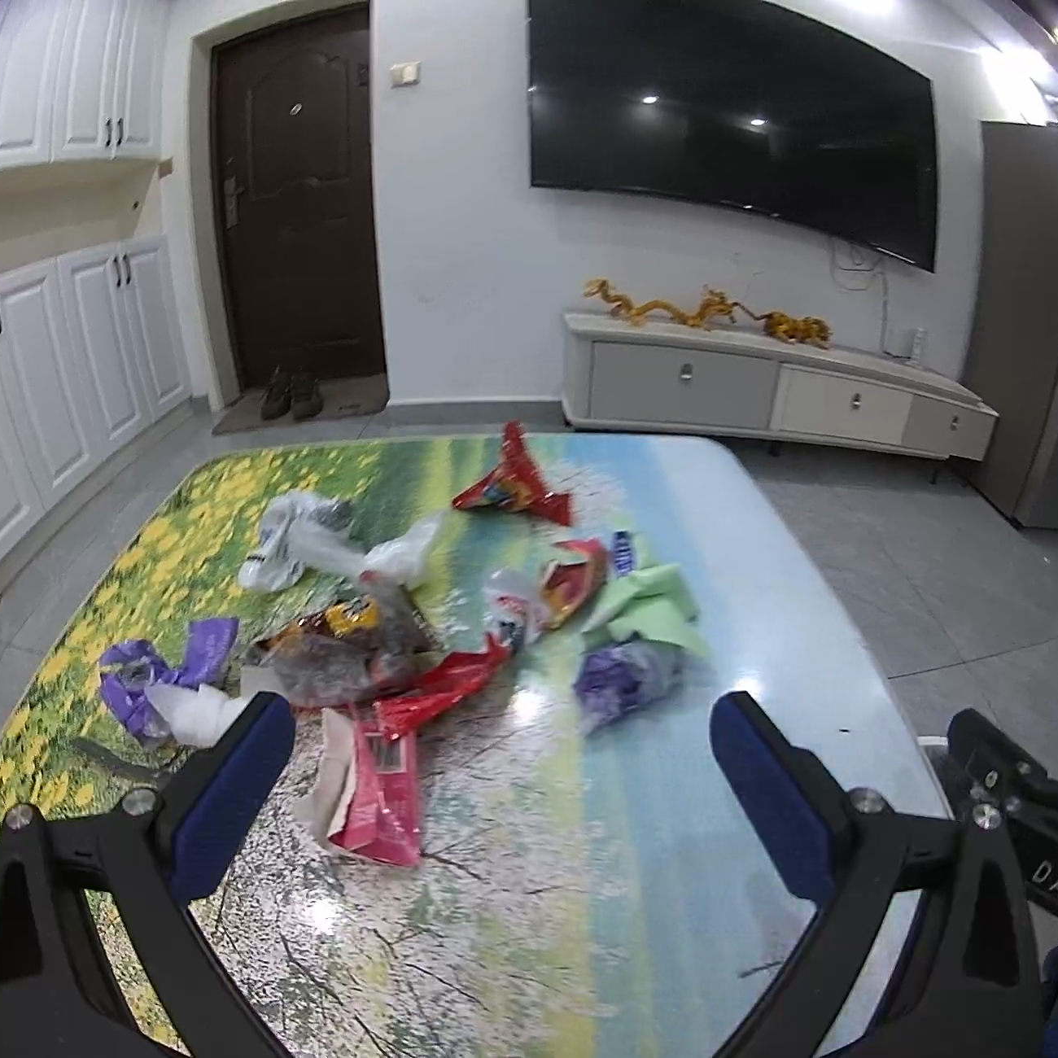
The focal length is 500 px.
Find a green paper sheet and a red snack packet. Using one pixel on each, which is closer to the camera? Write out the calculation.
Green paper sheet: pixel (645, 607), depth ~ 26.1 cm
Red snack packet: pixel (511, 485), depth ~ 35.9 cm
Compare the depths: 26.1 < 35.9
Closer: green paper sheet
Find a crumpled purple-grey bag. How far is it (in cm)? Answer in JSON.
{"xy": [621, 680], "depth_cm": 22.4}
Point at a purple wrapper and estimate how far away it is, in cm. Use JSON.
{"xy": [185, 668], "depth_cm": 23.1}
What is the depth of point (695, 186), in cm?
113.9
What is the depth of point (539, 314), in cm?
149.3
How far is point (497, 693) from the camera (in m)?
0.251
